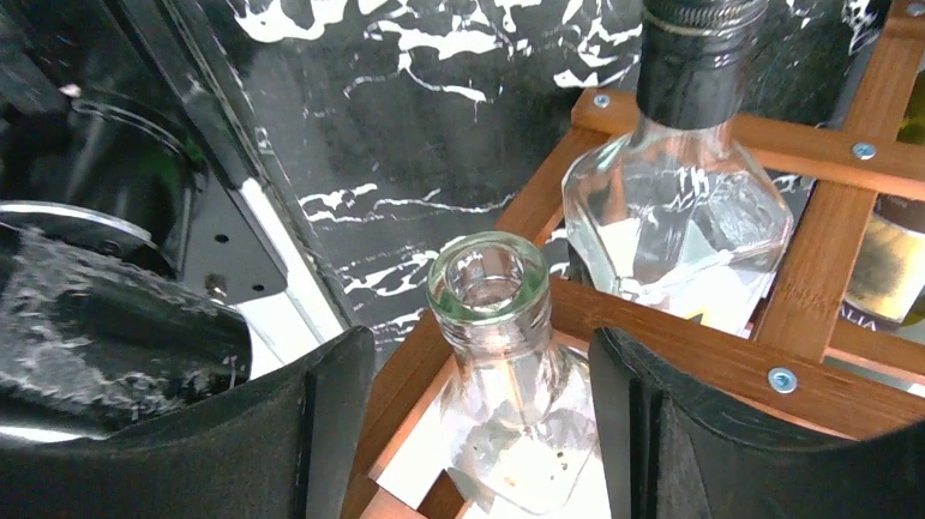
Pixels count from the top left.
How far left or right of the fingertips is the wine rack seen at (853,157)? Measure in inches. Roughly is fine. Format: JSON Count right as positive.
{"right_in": 5}
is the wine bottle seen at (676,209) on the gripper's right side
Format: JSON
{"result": true}
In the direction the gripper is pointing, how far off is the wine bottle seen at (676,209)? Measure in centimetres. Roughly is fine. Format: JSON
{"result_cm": 4}
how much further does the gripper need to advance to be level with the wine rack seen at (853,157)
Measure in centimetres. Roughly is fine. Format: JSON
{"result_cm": 7}
